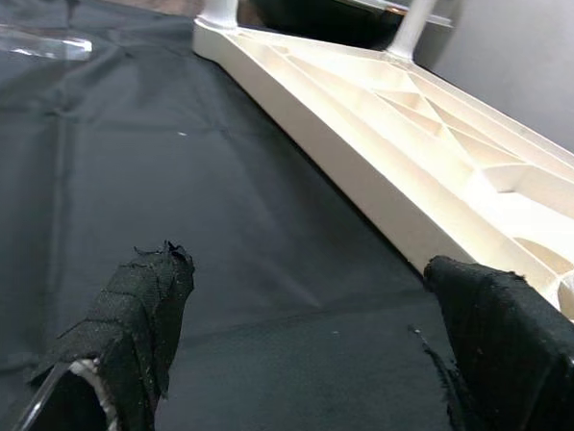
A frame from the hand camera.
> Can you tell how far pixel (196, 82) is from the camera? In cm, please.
around 42.3 cm
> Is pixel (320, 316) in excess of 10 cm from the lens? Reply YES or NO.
YES
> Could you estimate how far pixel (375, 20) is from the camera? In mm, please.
around 680 mm
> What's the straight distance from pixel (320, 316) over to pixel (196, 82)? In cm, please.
around 31.0 cm
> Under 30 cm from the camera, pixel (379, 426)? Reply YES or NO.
YES
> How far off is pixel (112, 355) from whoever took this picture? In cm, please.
around 6.3 cm
